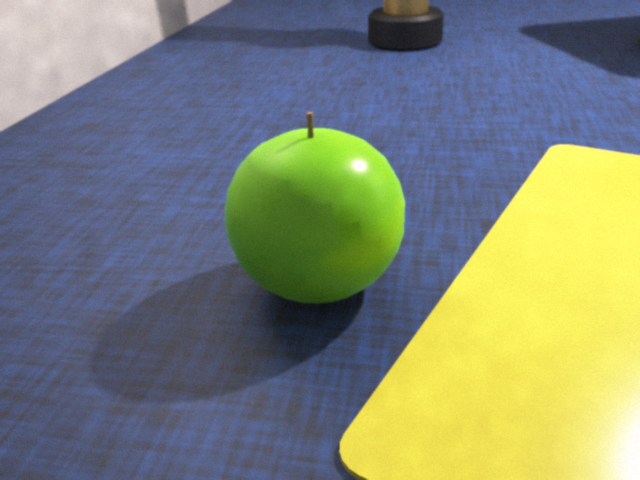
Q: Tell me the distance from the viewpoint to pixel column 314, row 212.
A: Approximately 8.8in.
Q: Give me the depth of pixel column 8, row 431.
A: Roughly 8.3in from the viewpoint.
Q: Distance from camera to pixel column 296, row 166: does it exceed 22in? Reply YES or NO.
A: NO.
